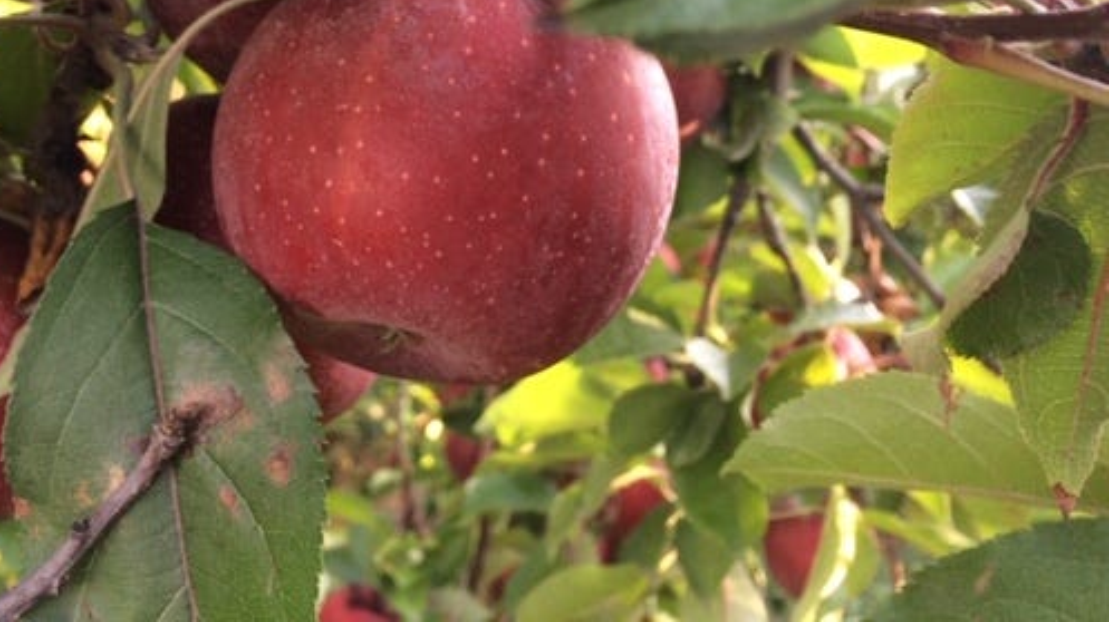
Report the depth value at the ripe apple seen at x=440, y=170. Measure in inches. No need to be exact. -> Approximately 15 in
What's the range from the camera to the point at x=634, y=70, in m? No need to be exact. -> Approximately 0.40 m
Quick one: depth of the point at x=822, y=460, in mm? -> Approximately 506 mm
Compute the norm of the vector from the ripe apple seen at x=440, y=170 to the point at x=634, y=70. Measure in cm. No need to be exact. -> Approximately 4 cm
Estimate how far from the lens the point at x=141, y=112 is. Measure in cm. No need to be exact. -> Approximately 45 cm
